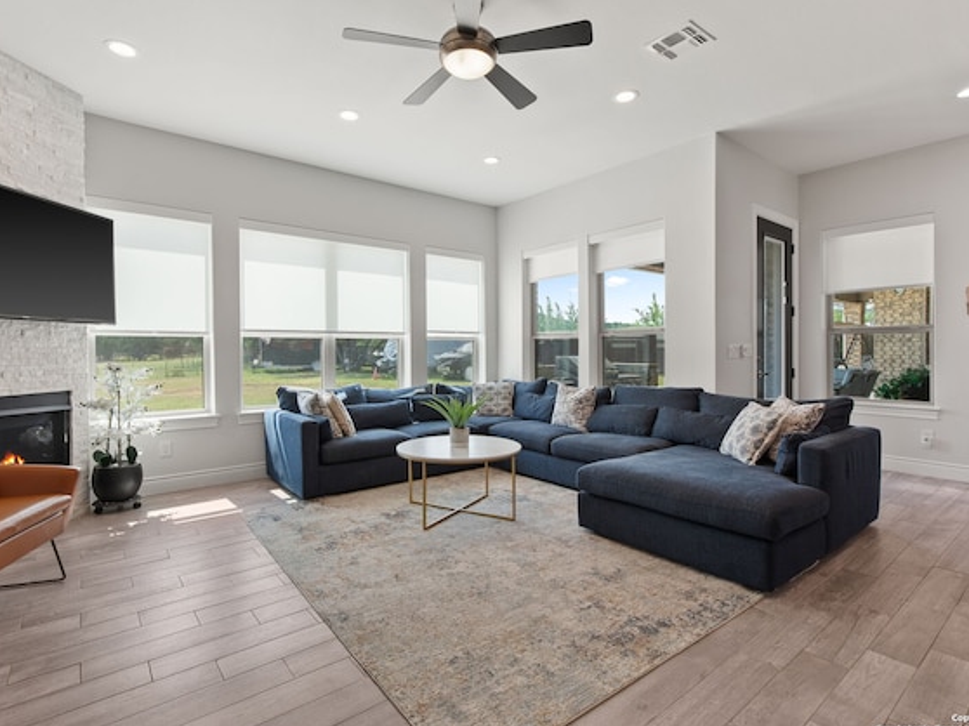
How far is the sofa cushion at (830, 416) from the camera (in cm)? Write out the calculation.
Edges: (804, 403), (849, 398)
True span ≈ 29.0 cm
Span in pixels = √((849 − 804)² + (403 − 398)²) = 45 px
Focal length ≈ 510 px
Distance from the camera = focal length × true span ÷ span in pixels = 510 × 29.0 ÷ 45 = 328.7 cm
